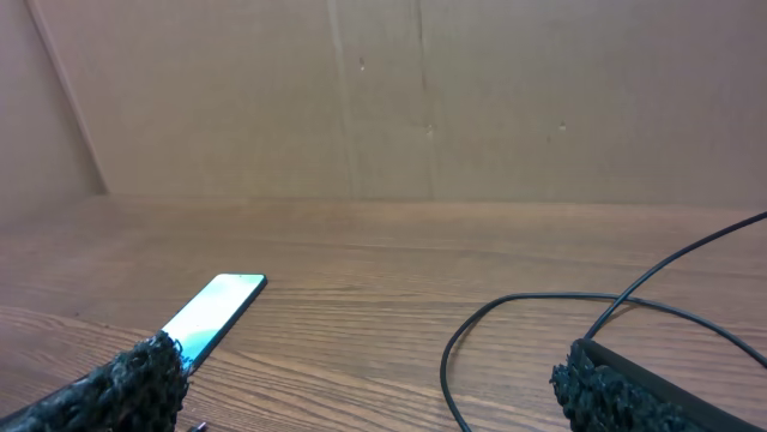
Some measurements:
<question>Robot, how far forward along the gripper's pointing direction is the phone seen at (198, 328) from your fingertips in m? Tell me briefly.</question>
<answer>The phone seen at (198, 328) is 0.250m ahead.</answer>
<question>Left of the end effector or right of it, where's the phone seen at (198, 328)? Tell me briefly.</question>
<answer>I'm going with left.</answer>
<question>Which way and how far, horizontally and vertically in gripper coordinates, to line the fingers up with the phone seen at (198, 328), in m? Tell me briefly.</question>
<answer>Move the gripper 0.194m to the left and 0.209m down.</answer>
